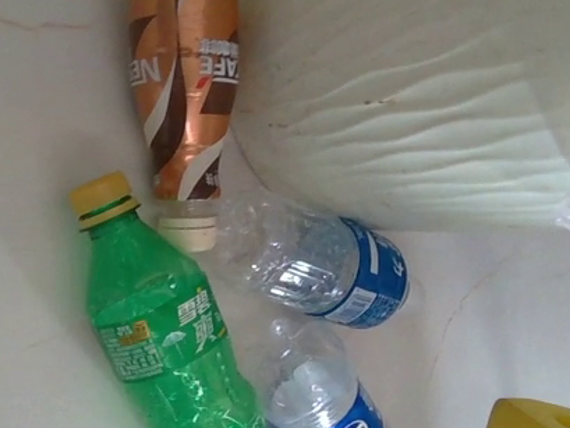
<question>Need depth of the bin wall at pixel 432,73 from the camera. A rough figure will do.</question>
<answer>0.23 m</answer>
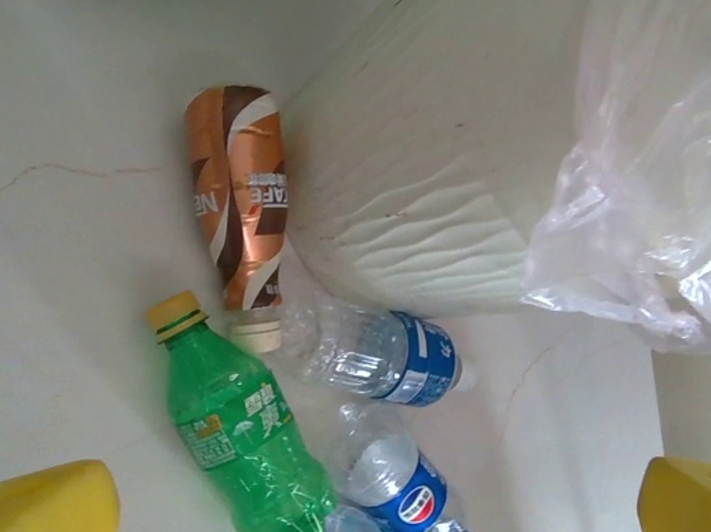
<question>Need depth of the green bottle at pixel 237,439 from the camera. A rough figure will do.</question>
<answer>0.29 m</answer>
